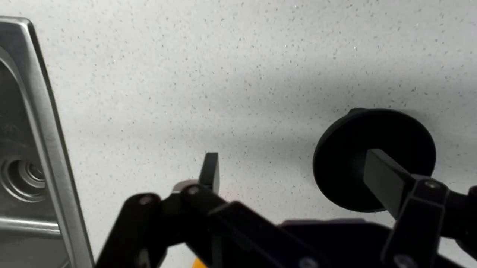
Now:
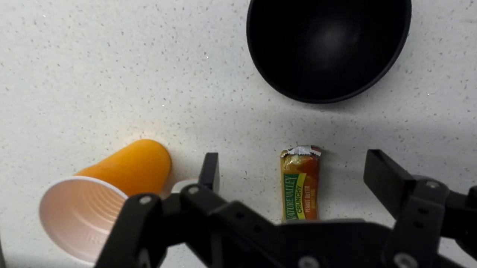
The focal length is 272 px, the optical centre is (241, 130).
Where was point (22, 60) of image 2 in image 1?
[127, 173]
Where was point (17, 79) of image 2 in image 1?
[122, 186]
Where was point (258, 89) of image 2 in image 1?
[313, 184]
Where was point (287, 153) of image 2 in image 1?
hidden
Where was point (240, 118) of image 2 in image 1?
[299, 205]
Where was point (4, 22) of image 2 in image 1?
[114, 149]
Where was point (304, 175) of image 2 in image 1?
hidden
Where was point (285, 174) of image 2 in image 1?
hidden
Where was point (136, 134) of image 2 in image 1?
hidden
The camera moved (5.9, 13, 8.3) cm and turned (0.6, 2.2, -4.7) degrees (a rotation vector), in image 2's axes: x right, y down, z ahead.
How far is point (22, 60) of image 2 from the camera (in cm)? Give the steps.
Match in image 1: (127, 173)
Lens distortion: small
Corrected for the turn = (127, 173) rotated by (-0.6, -2.2, 4.7) degrees = (111, 167)
Shift in y = 167 - 60 = 107 px
Pixels from centre = 167 - 130 = 37 px
Depth = (focal length × move down - pixels from centre × move ahead) / shift = (272 × 13 - 37 × 8.3) / 107 = (3536 - 307.1) / 107 = 3228.9 / 107 = 30.2 cm
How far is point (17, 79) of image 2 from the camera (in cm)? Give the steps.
Match in image 1: (122, 186)
Lens distortion: small
Corrected for the turn = (122, 186) rotated by (-0.6, -2.2, 4.7) degrees = (105, 179)
Shift in y = 179 - 79 = 100 px
Pixels from centre = 179 - 130 = 49 px
Depth = (focal length × move down - pixels from centre × move ahead) / shift = (272 × 13 - 49 × 8.3) / 100 = (3536 - 406.7) / 100 = 3129.3 / 100 = 31.3 cm
